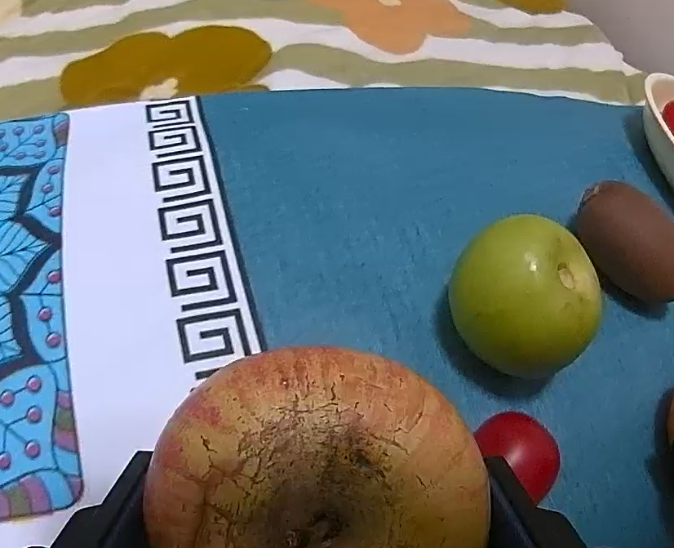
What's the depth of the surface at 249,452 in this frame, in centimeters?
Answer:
Estimated at 7.8 cm.
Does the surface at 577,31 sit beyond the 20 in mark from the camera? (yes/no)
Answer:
yes
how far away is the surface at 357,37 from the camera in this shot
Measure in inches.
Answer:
I'd say 25.1 in.
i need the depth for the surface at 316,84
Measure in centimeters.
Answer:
Approximately 55.2 cm.
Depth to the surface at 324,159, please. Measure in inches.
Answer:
Depth: 8.6 in.
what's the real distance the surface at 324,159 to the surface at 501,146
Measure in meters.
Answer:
I'd say 0.101 m.
